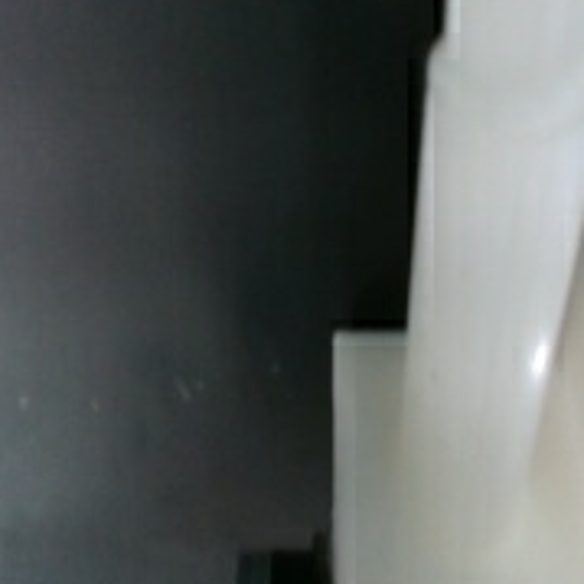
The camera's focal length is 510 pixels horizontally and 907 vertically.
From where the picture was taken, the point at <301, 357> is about 8.2 cm away.
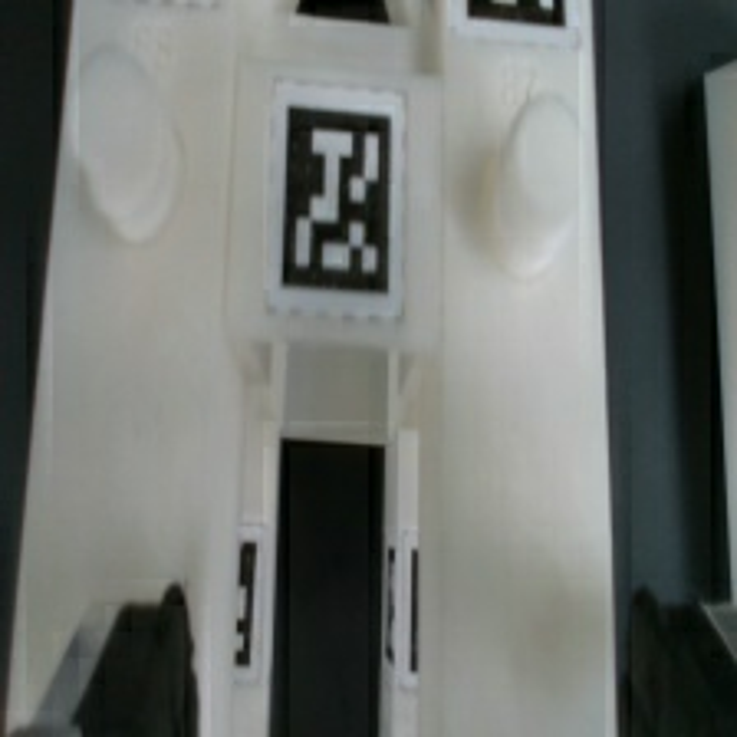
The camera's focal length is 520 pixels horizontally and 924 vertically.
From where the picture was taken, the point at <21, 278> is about 18.7 cm away.
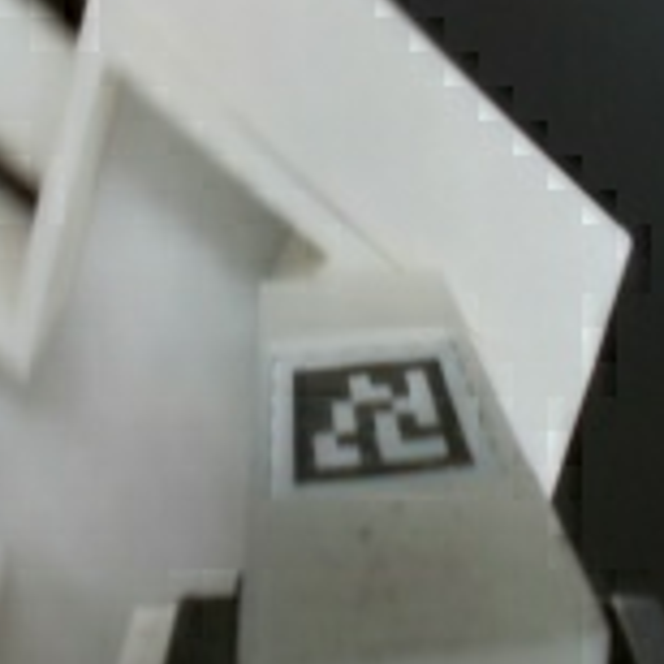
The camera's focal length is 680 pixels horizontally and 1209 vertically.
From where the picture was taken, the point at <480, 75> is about 14.0 cm away.
